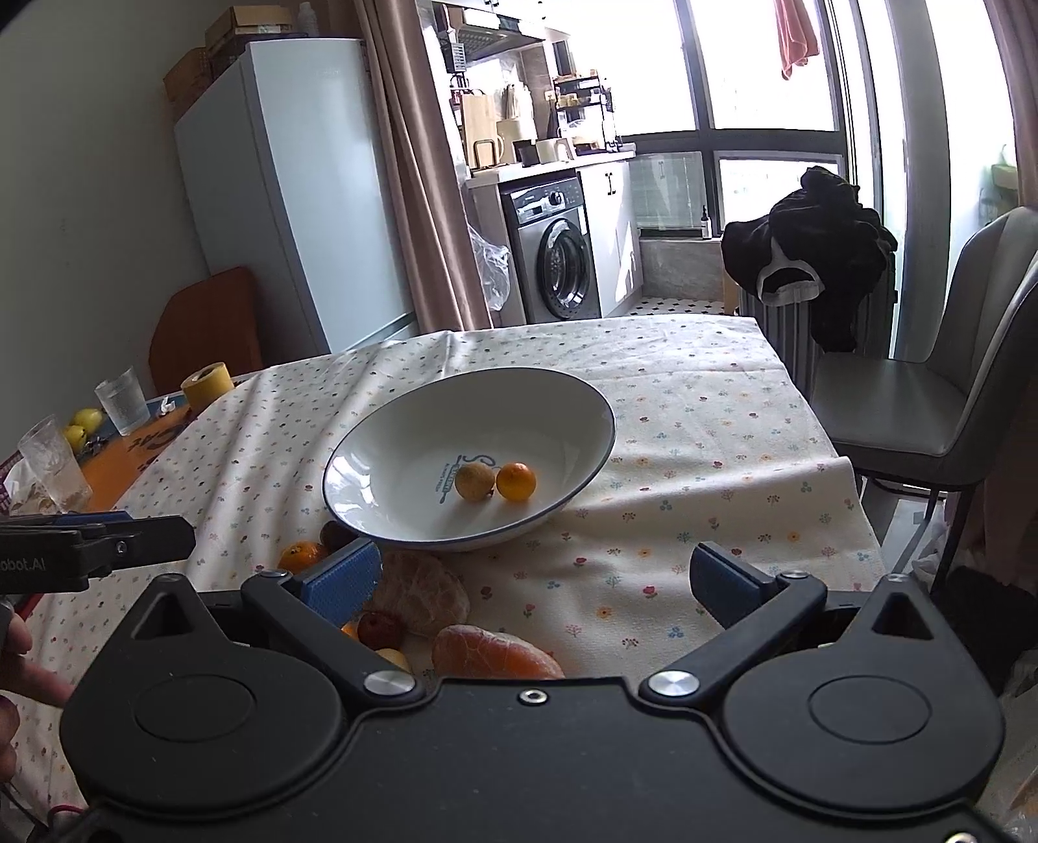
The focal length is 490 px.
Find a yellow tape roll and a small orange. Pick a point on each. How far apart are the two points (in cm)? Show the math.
Yellow tape roll: at (211, 382), depth ≈ 59.2 cm
Small orange: at (517, 481), depth ≈ 30.5 cm
Offset across the image ≈ 47.0 cm
Depth offset = 59.2 - 30.5 = 28.7 cm
Total distance = √(offset across the image² + depth offset²) = √(47.0² + 28.7²) = 55.1 cm
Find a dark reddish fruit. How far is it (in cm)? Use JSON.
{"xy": [380, 630], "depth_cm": 22.5}
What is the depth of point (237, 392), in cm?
60.2
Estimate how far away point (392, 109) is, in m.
1.092
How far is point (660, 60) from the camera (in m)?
2.127
